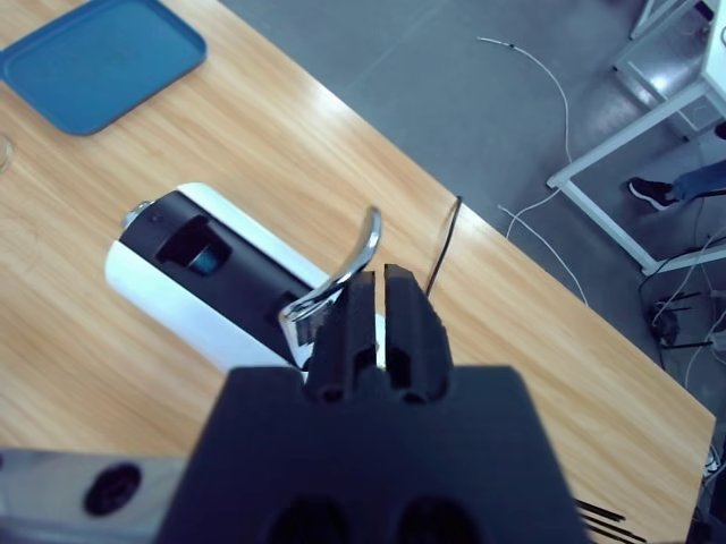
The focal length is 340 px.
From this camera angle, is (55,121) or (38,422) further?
(55,121)

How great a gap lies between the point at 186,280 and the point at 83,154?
343mm

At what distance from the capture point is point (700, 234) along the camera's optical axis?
2.033 metres

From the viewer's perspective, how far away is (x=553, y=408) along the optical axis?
522 mm

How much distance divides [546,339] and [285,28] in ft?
5.385

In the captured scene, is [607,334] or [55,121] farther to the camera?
[607,334]

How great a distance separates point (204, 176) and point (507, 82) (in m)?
1.902

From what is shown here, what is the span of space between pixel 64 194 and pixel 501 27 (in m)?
2.314

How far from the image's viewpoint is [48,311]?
1.182 ft

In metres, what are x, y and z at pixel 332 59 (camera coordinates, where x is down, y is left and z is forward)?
(-1.010, 0.175, 1.481)

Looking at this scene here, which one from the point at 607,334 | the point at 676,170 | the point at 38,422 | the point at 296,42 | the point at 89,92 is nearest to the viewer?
the point at 38,422

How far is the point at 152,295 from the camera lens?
21.7 centimetres

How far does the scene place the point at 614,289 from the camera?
1666mm

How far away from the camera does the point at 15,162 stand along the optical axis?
1.251 ft

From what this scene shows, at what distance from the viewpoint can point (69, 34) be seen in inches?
16.99

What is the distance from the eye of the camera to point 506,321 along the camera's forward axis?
0.534 metres

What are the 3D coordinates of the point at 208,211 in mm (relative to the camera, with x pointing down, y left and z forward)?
(-53, 114, 234)
